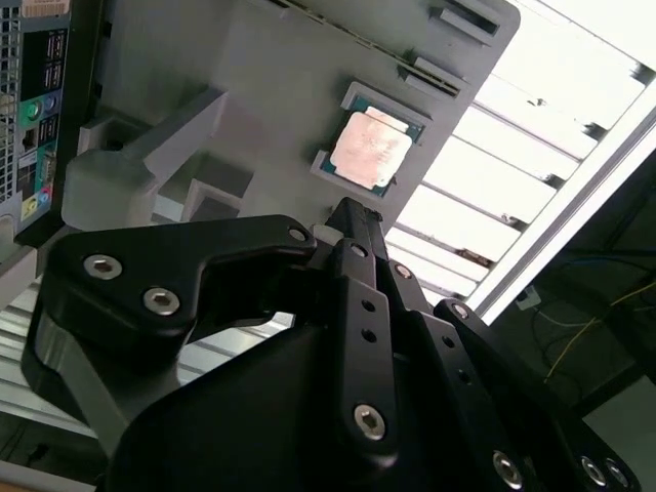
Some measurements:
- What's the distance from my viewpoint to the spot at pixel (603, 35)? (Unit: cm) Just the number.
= 23.8
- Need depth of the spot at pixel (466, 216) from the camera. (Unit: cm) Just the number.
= 30.6
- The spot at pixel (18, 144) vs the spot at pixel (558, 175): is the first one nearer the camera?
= yes
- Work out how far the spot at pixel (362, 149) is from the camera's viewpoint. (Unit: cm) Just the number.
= 25.9
